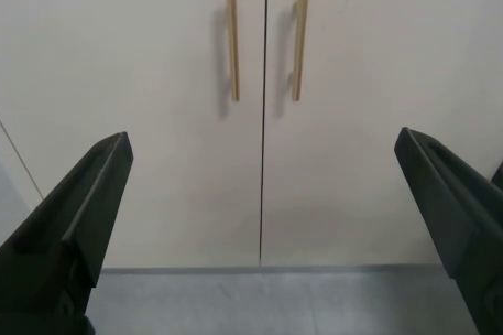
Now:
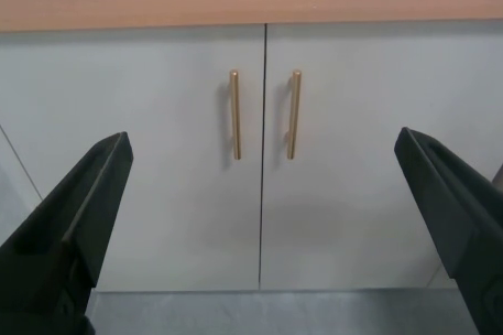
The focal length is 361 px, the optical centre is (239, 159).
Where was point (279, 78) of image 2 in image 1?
[282, 3]
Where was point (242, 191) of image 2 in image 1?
[241, 146]
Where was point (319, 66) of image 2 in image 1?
out of view
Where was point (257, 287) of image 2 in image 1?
[257, 263]
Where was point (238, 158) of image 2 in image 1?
[236, 100]
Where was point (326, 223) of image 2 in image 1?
[333, 185]
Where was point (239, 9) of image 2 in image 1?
out of view
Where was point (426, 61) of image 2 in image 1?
out of view
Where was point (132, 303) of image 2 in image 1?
[124, 283]
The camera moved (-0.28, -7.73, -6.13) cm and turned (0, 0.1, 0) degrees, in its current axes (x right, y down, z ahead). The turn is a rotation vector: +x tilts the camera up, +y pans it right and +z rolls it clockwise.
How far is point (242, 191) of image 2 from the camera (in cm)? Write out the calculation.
Same point in image 1: (241, 146)
Lens distortion: small
With the camera's turn undone = (241, 146) rotated by (0, -0.1, 0) degrees = (240, 146)
Shift in y = 146 − 191 = -45 px
Pixels from centre = 146 − 159 = -13 px
Depth = (focal length × move down − pixels from centre × move ahead) ÷ shift = (361 × (-7.73) − (-13) × (-6.13)) ÷ (-45) = (-2790.53 − 79.69) ÷ (-45) = -2870.22 ÷ (-45) = 63.8 cm
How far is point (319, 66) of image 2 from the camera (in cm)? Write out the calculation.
Same point in image 1: out of view, so can't triangulate
Estimated depth ≈ 46.6 cm
